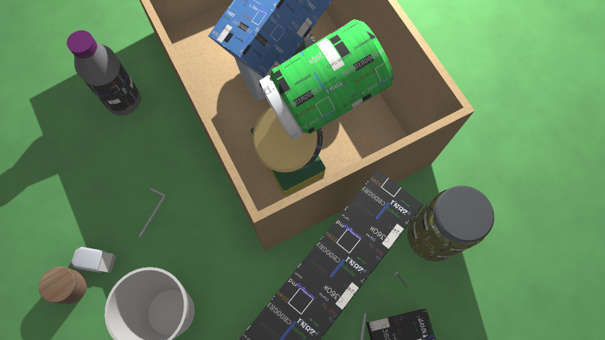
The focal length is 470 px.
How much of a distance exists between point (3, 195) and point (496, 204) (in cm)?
66.9

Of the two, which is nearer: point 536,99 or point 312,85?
point 312,85

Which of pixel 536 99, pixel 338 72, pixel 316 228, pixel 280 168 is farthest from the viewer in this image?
pixel 536 99

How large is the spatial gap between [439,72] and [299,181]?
218mm

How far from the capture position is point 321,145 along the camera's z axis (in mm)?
594

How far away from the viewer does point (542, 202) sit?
647mm

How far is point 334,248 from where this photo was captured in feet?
1.41

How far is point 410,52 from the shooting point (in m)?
0.56

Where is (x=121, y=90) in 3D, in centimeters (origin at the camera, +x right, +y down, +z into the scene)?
(-24.1, -10.6, 62.7)

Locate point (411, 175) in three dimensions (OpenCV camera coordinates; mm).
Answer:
(151, 8, 657)

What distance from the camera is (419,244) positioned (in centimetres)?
58.2

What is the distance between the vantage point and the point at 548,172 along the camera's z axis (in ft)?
2.17

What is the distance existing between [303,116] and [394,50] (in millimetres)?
171

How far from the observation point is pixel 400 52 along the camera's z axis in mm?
577

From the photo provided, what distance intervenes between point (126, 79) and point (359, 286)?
0.42 meters

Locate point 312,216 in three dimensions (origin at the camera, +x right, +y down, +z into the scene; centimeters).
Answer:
(1.2, 5.7, 57.5)

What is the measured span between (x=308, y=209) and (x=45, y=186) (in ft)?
1.24

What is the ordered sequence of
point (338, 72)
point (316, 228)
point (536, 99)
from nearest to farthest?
point (338, 72)
point (316, 228)
point (536, 99)

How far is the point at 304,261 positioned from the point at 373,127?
30.5cm

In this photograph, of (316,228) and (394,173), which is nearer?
(394,173)

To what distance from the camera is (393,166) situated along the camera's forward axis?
1.803ft

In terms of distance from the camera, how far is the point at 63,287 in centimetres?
56.6
